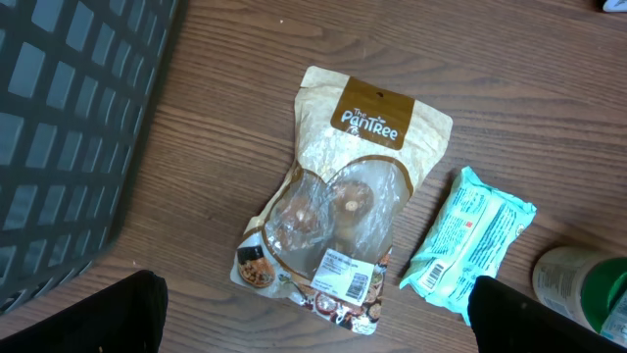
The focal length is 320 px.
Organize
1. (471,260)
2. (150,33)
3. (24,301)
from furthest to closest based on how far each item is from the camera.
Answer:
(471,260) → (150,33) → (24,301)

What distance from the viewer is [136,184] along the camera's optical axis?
320mm

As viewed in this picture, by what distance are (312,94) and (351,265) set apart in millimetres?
163

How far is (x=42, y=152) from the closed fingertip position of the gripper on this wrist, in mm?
179

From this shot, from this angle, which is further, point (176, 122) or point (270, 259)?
point (176, 122)

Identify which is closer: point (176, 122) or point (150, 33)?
point (150, 33)

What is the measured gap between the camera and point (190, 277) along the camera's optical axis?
315 mm

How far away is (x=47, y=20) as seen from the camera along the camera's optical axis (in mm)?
159

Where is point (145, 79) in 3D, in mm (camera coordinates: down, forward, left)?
(-82, 267, 143)

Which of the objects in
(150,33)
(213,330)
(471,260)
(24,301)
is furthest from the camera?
(213,330)

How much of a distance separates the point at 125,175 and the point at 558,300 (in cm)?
39.2

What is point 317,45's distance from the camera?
1.070ft

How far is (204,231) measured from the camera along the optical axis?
0.317 m

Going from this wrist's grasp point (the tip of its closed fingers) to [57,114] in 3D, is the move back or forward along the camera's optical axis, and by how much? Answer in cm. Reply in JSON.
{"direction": "forward", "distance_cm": 8.5}

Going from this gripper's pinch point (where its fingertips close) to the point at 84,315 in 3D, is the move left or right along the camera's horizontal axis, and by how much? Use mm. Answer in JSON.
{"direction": "left", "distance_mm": 48}

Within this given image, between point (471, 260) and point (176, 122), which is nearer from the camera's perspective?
point (471, 260)

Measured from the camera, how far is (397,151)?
11.30 inches

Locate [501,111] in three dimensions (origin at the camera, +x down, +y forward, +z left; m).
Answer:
(-0.067, 0.320, -0.188)

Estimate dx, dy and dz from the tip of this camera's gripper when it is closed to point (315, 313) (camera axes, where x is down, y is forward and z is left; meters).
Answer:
(0.089, 0.192, -0.002)

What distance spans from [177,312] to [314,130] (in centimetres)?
22.3

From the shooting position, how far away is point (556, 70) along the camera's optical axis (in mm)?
321

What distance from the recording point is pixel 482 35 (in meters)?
0.325

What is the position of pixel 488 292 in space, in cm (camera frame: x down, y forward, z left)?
(3.2, 8.6, -4.8)

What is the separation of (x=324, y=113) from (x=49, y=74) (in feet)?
0.647

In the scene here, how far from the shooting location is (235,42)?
328 millimetres

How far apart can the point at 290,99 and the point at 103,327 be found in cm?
27.7

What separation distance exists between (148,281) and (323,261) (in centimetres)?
20.2
